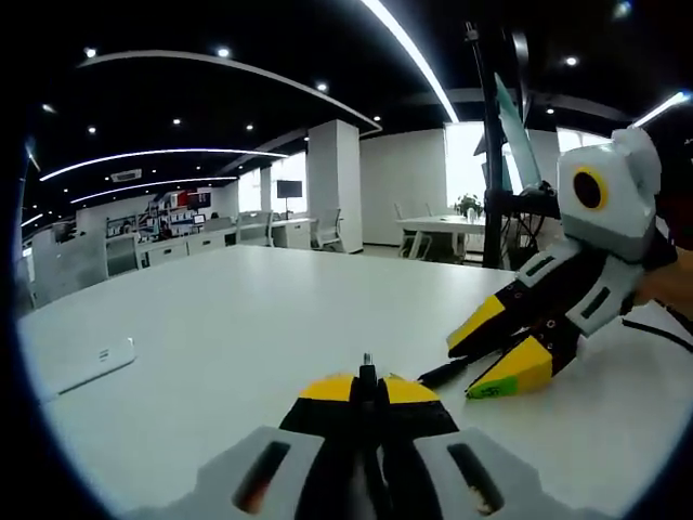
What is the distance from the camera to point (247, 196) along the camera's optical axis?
217.95 inches

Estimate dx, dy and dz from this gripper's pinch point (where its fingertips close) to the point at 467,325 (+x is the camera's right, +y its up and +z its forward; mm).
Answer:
(72, 10, 17)

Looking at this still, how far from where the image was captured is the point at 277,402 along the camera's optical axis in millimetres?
107

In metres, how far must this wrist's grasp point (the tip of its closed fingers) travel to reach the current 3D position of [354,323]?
0.081

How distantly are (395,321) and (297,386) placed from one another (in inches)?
4.37

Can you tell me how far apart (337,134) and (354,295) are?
3.979m

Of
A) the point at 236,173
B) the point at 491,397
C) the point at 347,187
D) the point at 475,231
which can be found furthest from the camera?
the point at 236,173

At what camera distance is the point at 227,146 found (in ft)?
13.635

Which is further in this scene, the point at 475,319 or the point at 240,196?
the point at 240,196

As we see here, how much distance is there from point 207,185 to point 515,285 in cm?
763.2

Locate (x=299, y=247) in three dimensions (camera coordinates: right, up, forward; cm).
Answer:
(-81.1, 23.0, 272.5)

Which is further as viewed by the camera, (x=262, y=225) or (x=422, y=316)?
(x=262, y=225)

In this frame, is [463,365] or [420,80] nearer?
[463,365]

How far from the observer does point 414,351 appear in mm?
157

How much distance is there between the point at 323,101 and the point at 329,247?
253.7 centimetres

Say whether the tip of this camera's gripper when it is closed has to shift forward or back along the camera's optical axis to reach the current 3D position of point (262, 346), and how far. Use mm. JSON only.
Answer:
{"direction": "forward", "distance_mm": 40}

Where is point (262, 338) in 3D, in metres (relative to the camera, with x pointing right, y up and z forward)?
(-0.088, -0.062, 0.175)

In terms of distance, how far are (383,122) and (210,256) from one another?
4.814 metres

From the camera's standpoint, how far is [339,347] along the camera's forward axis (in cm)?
16.7

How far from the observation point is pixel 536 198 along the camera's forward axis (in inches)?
12.39

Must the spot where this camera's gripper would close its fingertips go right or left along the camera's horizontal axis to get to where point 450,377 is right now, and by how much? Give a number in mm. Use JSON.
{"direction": "right", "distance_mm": 56}

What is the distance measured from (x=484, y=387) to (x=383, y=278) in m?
0.240

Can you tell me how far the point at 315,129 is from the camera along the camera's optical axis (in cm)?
367.2

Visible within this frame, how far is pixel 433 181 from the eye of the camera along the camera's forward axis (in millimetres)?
4249

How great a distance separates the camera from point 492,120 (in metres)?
0.396

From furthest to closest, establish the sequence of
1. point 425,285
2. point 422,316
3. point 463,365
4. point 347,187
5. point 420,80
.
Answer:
1. point 347,187
2. point 420,80
3. point 425,285
4. point 422,316
5. point 463,365

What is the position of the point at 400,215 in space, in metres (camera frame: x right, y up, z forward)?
(0.356, 0.524, 2.286)
